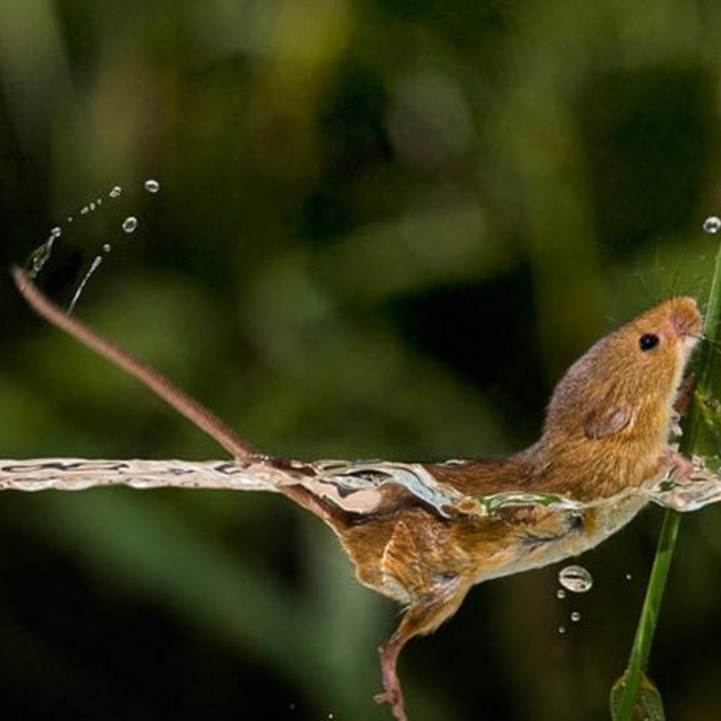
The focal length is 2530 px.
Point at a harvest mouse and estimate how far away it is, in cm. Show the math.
Position in the image: (481, 494)
Edges: (50, 321), (675, 452)
Span in pixels = √((675 - 50)² + (452 - 321)²) = 639 px
Real span ≈ 9.0 cm
Depth = focal length · real span / span in pixels = 2530 · 9.0 / 639 = 35.6 cm
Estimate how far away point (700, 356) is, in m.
0.36
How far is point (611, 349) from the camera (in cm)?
36.5
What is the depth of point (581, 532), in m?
0.36
